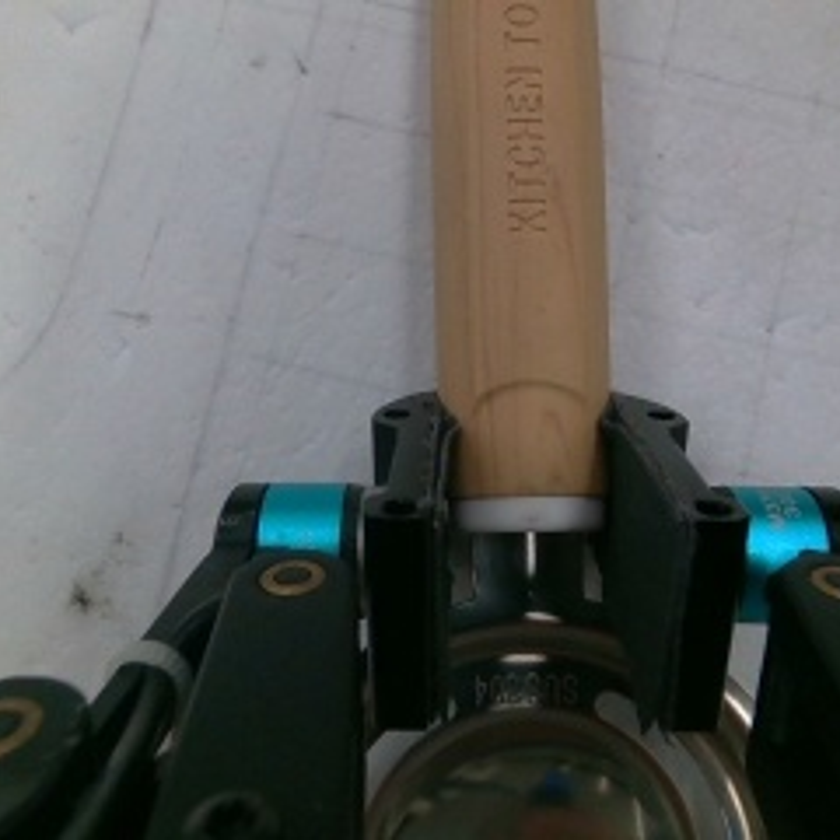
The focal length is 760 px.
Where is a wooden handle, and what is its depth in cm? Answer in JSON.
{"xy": [519, 246], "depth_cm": 8.5}
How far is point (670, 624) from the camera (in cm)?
7.2
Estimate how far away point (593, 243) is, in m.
0.087
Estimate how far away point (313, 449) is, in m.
0.113
